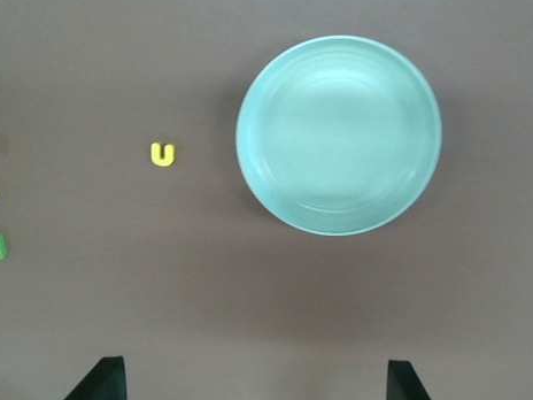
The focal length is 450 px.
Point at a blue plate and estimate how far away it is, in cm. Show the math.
Location: (339, 132)
Edges: (237, 135), (440, 135)
Apparent size = 440 - 237 = 203 px
Actual size ≈ 19.7 cm
Distance from the camera = focal length * actual size / apparent size = 450 * 19.7 / 203 = 43.7 cm
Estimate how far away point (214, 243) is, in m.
0.512
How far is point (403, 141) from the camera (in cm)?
45.1
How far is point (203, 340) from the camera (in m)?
0.564
